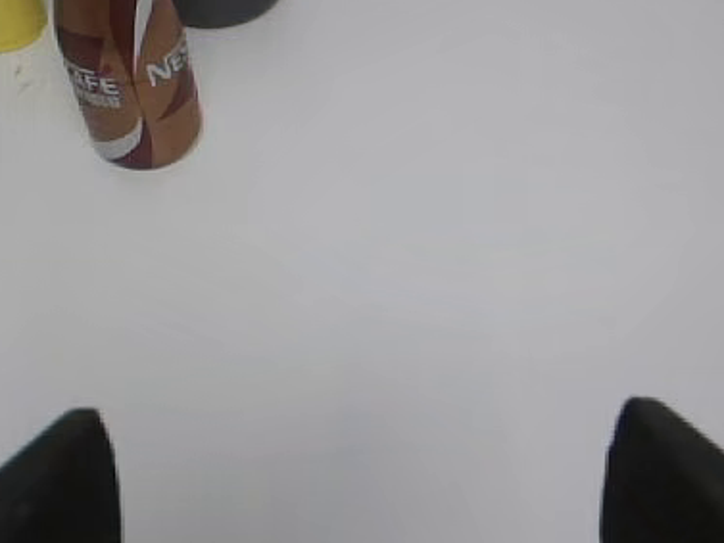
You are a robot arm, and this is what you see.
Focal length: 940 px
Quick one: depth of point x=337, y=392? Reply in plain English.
About 384 millimeters.

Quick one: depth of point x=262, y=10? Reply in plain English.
About 530 millimeters.

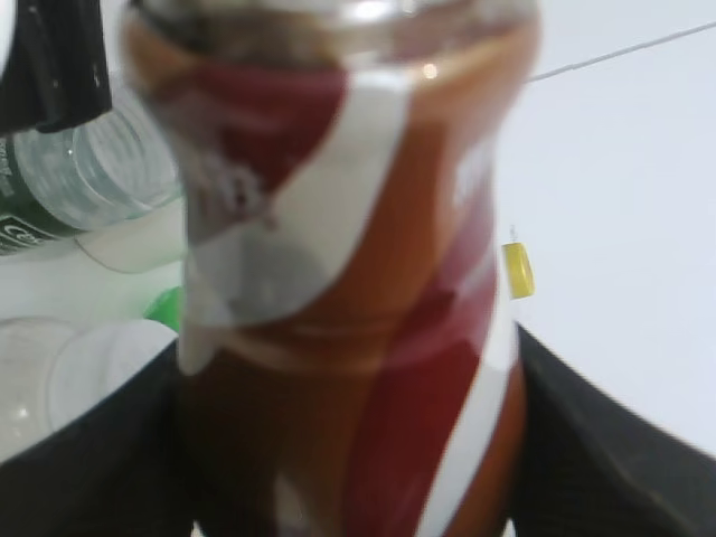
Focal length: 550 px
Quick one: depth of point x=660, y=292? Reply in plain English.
About 447 millimeters.

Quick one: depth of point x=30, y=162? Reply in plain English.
About 209 millimeters.

